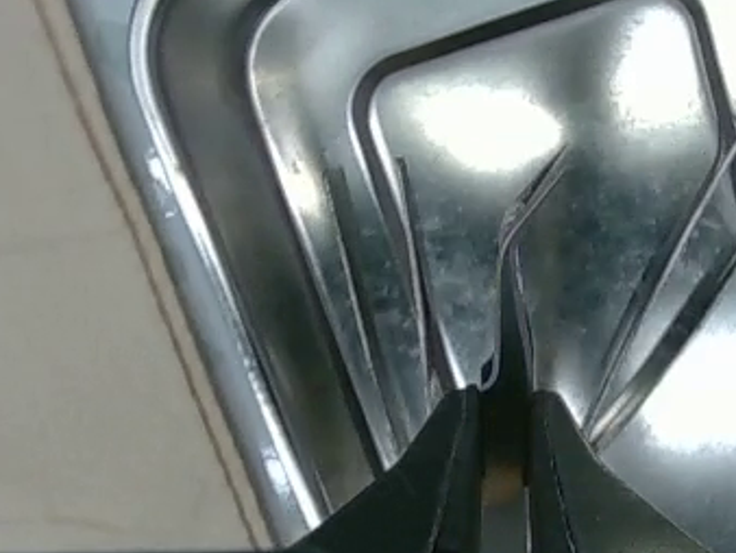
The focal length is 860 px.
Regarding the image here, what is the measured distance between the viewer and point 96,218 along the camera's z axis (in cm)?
25.0

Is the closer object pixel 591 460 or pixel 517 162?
pixel 591 460

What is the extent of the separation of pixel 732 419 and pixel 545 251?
0.230ft

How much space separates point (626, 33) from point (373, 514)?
0.525 ft

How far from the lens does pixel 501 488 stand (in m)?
0.15

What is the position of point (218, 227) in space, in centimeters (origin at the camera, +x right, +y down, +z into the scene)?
(-3.7, -1.2, 23.0)

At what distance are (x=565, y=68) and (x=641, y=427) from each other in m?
0.10

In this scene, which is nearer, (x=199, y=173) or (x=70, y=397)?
(x=199, y=173)

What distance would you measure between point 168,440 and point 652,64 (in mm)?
171

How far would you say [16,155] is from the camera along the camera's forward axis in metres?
0.25

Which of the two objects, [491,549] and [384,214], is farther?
[384,214]

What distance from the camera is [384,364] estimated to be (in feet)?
0.80

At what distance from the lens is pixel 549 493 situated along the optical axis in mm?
97

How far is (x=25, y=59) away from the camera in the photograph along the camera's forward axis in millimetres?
245

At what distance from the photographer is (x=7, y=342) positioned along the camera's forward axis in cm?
26.4

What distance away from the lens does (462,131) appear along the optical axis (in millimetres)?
224

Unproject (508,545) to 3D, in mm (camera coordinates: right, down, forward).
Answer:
(26, 49, 154)
